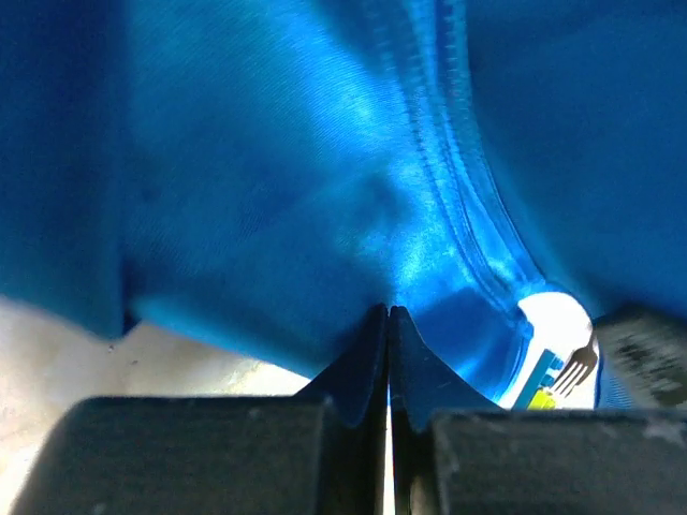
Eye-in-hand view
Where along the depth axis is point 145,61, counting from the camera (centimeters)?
7.9 cm

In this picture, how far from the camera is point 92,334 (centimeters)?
8.9 cm

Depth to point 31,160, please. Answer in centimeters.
7.3 cm

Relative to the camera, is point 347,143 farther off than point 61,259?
Yes

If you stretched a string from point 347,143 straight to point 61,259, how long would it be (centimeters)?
6.5 cm

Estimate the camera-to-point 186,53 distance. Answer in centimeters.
8.3 cm

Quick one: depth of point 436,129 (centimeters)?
12.5 cm

